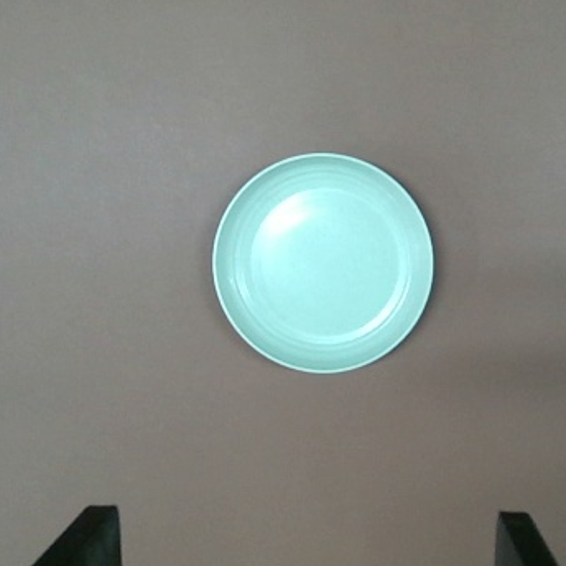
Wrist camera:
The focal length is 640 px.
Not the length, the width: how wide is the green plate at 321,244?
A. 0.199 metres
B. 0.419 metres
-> A
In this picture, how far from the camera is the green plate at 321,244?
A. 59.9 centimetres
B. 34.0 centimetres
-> A
